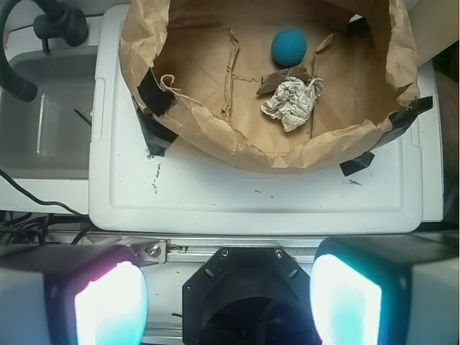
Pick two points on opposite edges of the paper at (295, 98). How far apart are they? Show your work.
True size ≈ 4.5 cm
Opposite edges: (279, 84), (310, 111)
Apparent size = √((310 − 279)² + (111 − 84)²) = 41 px
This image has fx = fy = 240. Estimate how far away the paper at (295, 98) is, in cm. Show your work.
Distance from the camera = focal length × true size ÷ apparent size = 240 × 4.5 ÷ 41 = 26.3 cm
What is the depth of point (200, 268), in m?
0.261
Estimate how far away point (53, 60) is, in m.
0.322
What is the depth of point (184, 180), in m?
0.283
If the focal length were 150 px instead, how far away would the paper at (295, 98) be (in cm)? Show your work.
Distance from the camera = focal length × true size ÷ apparent size = 150 × 4.5 ÷ 41 = 16.5 cm
